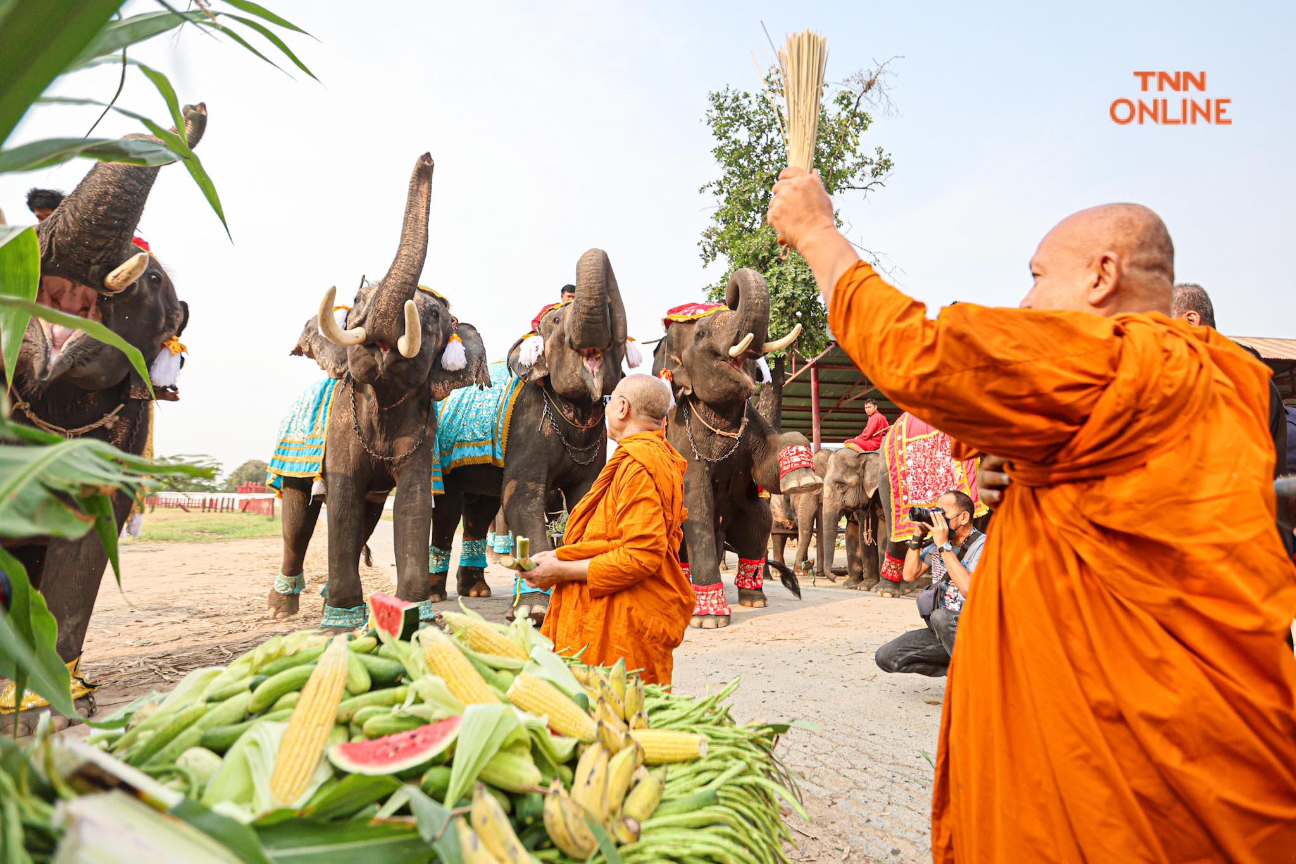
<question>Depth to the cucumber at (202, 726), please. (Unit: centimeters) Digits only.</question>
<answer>125</answer>
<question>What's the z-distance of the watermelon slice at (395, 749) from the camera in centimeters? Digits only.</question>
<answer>119</answer>
